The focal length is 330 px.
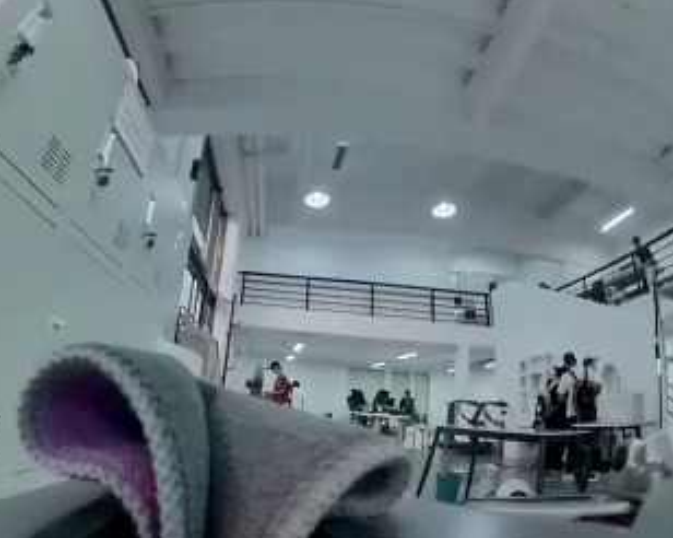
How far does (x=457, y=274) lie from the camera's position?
24.152ft

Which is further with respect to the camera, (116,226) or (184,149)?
(184,149)

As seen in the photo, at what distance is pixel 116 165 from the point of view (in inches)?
23.67

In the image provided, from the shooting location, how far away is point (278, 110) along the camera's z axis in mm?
1769

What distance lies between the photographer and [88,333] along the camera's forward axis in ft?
1.672

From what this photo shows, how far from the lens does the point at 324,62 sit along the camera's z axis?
5.836 feet

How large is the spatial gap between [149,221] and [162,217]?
0.387ft

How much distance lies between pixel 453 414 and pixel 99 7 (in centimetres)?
699.8

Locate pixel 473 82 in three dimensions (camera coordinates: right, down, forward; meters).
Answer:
(0.842, -1.053, 1.898)

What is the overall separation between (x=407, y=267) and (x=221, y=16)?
19.826 ft

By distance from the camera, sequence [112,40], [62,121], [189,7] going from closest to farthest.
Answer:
[62,121], [112,40], [189,7]

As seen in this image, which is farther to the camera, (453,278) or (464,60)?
(453,278)

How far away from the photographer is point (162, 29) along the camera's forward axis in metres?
1.425

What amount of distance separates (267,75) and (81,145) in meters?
1.626

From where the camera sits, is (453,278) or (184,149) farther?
(453,278)

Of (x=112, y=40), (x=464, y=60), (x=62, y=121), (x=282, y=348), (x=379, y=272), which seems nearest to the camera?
(x=62, y=121)

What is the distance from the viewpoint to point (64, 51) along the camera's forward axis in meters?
0.373

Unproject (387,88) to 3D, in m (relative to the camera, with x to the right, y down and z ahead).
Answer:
(0.353, -1.050, 1.959)

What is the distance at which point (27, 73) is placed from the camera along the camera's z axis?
295 millimetres

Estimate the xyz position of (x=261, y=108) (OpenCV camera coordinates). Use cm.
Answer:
(-36.5, -90.2, 175.1)

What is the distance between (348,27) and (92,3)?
1.459 metres

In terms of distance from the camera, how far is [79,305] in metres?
0.476

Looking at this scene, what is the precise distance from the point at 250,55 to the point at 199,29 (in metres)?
0.311
